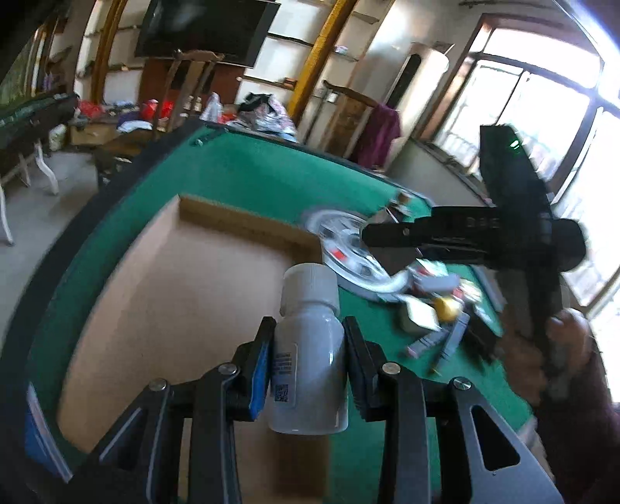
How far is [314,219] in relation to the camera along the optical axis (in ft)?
1.357

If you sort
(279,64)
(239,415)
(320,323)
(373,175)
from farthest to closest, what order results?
(279,64) → (373,175) → (320,323) → (239,415)

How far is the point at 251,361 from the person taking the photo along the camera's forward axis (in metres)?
0.081

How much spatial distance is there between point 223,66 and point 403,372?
2.373 meters

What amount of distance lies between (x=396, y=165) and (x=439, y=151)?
0.467m

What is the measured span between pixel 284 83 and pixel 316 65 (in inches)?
13.11

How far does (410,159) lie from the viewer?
1854mm

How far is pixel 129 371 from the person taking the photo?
0.144 metres

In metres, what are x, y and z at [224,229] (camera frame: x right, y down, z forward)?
(-0.111, -0.042, 0.301)

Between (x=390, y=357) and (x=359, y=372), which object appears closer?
(x=359, y=372)

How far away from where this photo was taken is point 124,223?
248mm

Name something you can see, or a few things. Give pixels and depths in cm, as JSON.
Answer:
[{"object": "green counter", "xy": [252, 175], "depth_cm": 45.0}, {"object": "cardboard tray", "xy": [163, 295], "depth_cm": 20.8}, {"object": "yellow cap", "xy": [438, 310], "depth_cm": 33.1}, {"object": "white pill bottle", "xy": [308, 349], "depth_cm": 9.2}]

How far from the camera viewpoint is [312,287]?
112 mm

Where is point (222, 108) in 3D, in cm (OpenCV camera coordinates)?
(-74.5, -131.8, 165.5)

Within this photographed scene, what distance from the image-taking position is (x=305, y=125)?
1950 mm

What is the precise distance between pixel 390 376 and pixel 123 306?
23.5 centimetres

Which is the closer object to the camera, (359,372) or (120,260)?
(359,372)

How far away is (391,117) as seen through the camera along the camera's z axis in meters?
1.090
